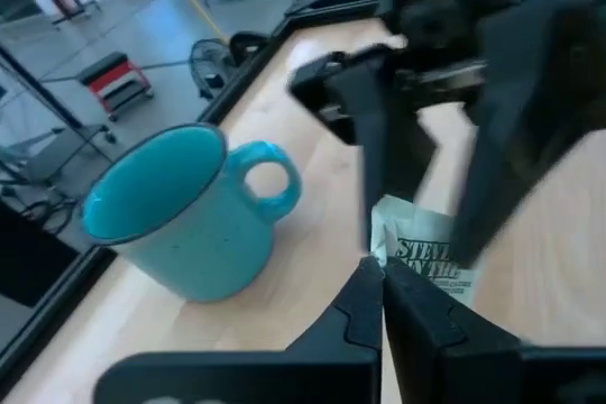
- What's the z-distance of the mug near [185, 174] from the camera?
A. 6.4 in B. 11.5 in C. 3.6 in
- B. 11.5 in
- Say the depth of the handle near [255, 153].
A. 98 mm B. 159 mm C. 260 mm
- C. 260 mm
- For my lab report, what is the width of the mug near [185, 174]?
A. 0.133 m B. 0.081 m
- A. 0.133 m
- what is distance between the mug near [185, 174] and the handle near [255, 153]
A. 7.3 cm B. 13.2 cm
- A. 7.3 cm
